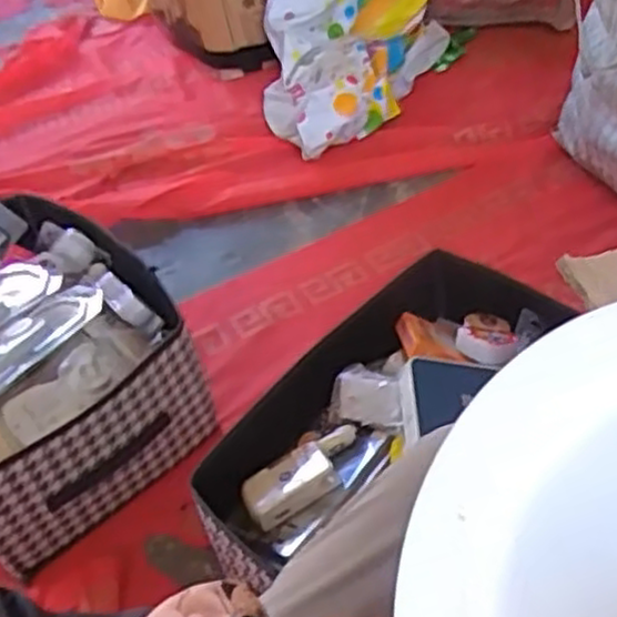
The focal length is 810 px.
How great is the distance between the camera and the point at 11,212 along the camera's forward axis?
3.897ft

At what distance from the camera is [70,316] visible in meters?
1.030

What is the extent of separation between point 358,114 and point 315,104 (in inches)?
3.41

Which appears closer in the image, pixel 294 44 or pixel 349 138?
pixel 349 138

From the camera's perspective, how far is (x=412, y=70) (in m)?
1.543

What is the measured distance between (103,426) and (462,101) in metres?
0.932

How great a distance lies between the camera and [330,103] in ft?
4.616

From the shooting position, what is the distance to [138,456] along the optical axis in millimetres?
977

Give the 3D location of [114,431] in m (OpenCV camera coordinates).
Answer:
(-0.207, 0.132, 0.922)

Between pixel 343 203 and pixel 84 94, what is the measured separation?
74.5cm

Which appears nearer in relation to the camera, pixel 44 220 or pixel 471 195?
pixel 44 220

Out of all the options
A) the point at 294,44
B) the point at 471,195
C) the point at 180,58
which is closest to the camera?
the point at 471,195

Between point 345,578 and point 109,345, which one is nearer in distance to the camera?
point 345,578

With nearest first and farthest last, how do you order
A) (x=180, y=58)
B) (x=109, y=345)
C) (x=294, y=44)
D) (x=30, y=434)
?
(x=30, y=434), (x=109, y=345), (x=294, y=44), (x=180, y=58)

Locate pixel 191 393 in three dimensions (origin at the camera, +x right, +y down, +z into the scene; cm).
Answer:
(-13.8, 10.1, 100.7)

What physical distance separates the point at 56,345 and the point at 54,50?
1178 mm

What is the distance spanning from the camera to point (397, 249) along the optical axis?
1.259 m

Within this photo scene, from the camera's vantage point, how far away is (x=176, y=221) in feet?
4.728

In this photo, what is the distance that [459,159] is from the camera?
1.407 meters

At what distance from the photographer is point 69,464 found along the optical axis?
90.1 centimetres

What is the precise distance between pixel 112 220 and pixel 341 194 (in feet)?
1.322

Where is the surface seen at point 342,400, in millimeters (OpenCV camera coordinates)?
(38, 97, 877)

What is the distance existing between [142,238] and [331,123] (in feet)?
1.235
